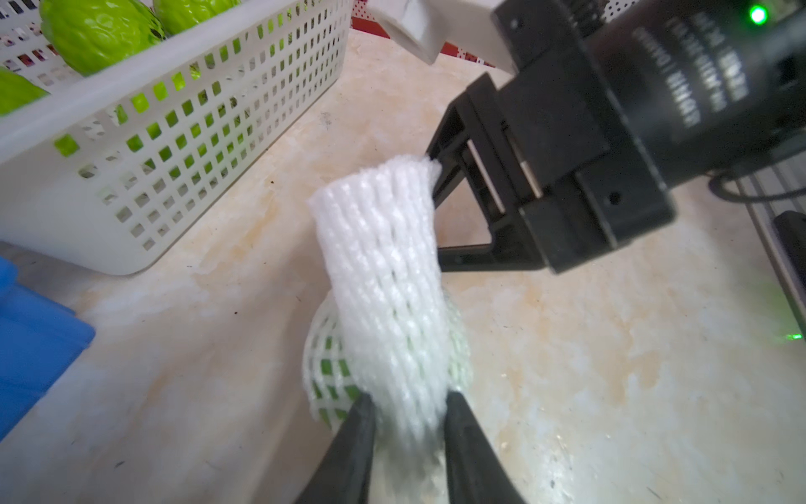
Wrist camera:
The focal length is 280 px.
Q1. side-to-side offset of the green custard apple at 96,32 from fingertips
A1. Roughly 23 centimeters left for the green custard apple at 96,32.

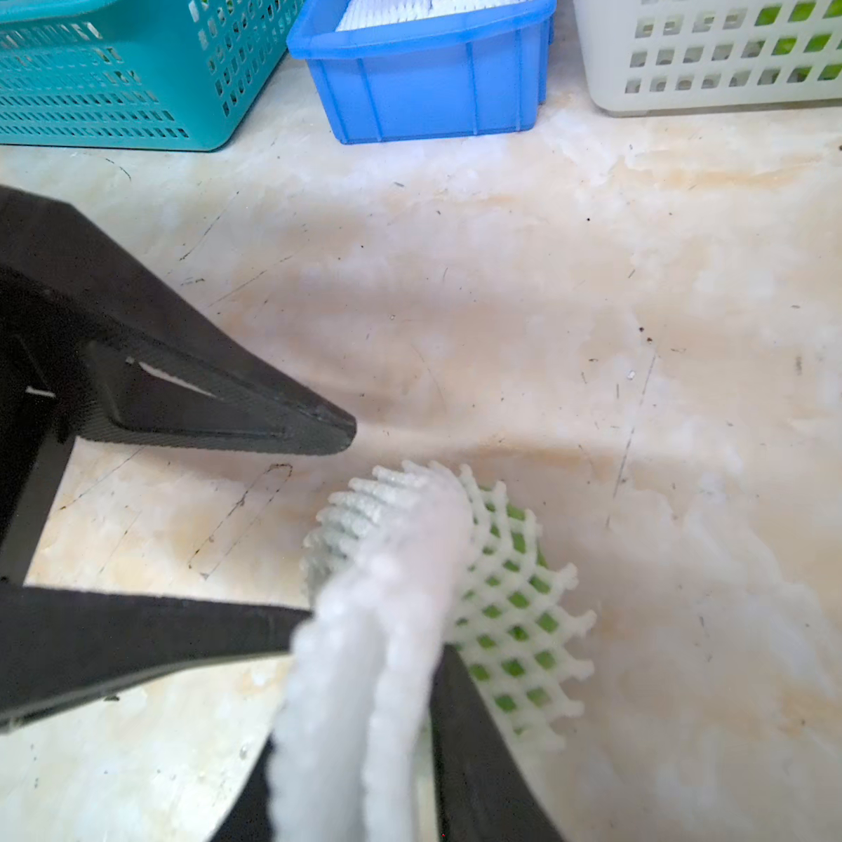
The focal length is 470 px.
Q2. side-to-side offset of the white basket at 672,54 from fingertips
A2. Roughly 13 centimeters right for the white basket at 672,54.

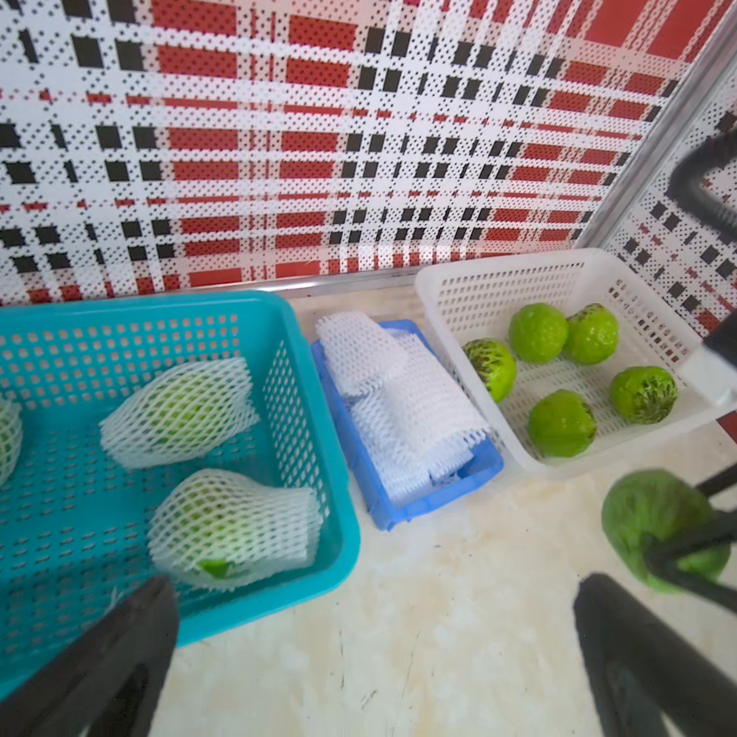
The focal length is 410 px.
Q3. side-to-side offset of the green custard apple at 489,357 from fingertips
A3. Roughly 13 centimeters right for the green custard apple at 489,357.

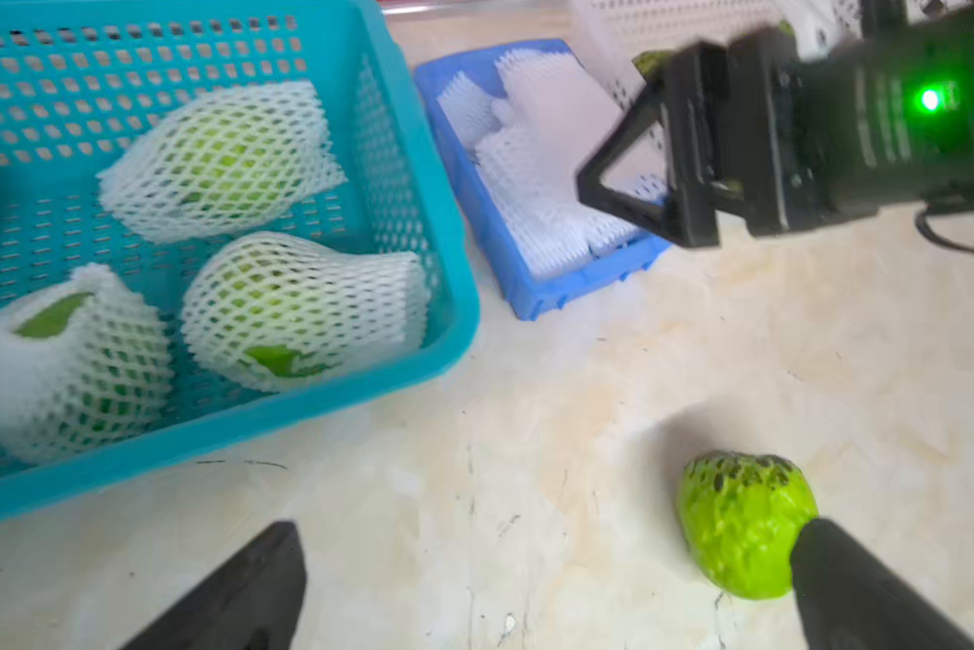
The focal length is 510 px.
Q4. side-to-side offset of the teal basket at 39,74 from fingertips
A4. Roughly 29 centimeters left for the teal basket at 39,74.

